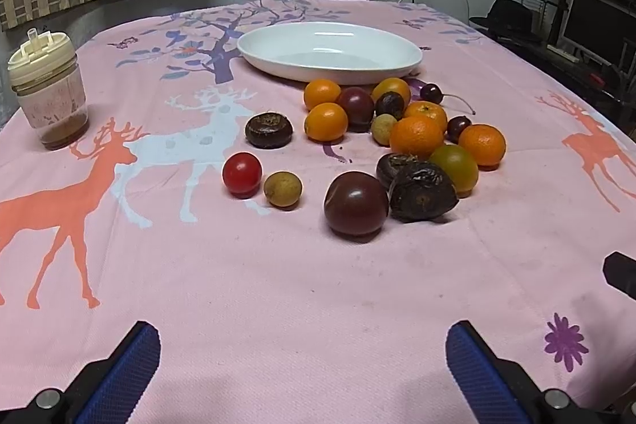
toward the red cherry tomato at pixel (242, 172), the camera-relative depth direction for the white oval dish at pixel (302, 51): closer
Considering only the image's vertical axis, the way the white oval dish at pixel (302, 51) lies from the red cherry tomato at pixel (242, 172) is up.
